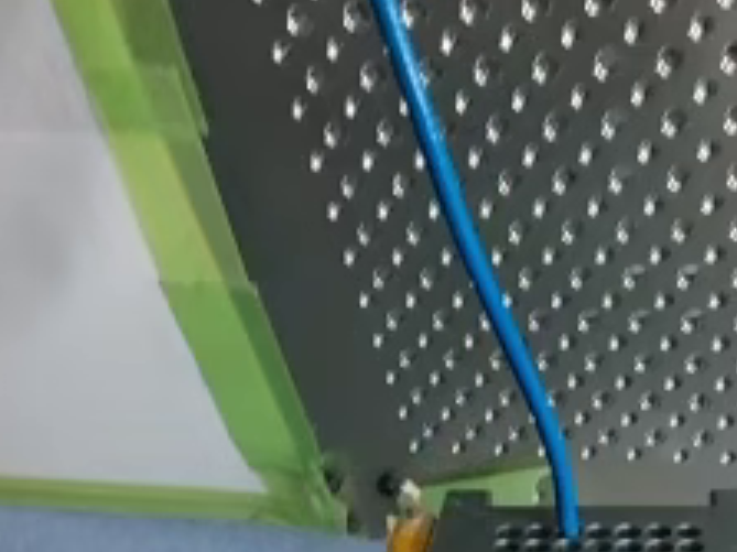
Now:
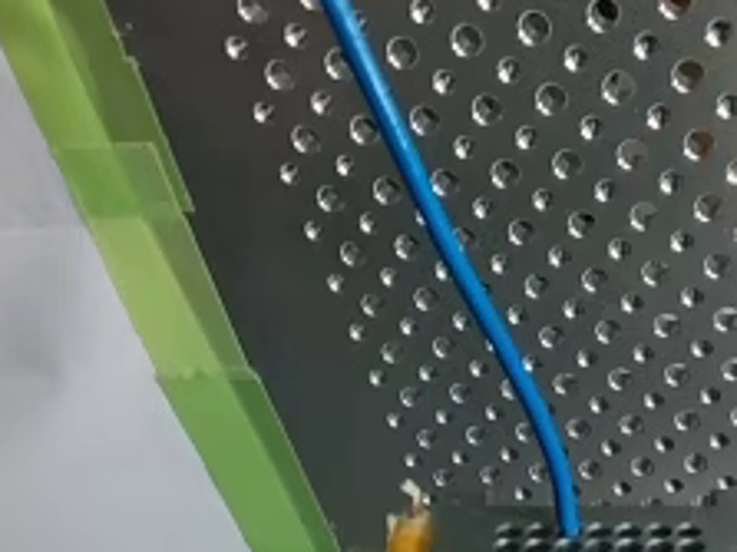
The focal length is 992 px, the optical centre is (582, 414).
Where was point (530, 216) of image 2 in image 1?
[521, 165]
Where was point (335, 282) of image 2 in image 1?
[334, 210]
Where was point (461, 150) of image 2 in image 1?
[462, 99]
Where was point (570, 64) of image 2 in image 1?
[568, 33]
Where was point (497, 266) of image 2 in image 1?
[486, 207]
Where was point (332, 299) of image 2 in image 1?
[329, 225]
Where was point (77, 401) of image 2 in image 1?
[81, 295]
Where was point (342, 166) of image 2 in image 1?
[349, 107]
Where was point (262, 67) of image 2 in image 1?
[284, 11]
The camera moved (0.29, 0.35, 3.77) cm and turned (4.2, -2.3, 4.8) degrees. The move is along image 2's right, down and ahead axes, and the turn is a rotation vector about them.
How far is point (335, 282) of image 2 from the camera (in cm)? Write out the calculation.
Same point in image 1: (334, 210)
Lens distortion: small
Without the rotation = (334, 210) rotated by (-4.2, 2.3, -4.8) degrees = (366, 306)
Disparity in x = 366 − 335 = 31 px
Pixels from centre = 366 − 582 = -216 px
Depth = (focal length × move right − pixels from centre × move ahead) ÷ disparity = (992 × 0.29 − (-216) × 3.77) ÷ 31 = (287.68 − (-814.32)) ÷ 31 = 1102 ÷ 31 = 35.5 cm
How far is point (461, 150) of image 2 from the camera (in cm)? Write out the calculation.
Same point in image 1: (462, 99)
Lens distortion: small
Without the rotation = (462, 99) rotated by (-4.2, 2.3, -4.8) degrees = (482, 188)
Disparity in y = 188 − 150 = 38 px
Pixels from centre = 188 − 414 = -226 px
Depth = (focal length × move down − pixels from centre × move ahead) ÷ disparity = (992 × 0.35 − (-226) × 3.77) ÷ 38 = (347.2 − (-852.02)) ÷ 38 = 1199.22 ÷ 38 = 31.6 cm
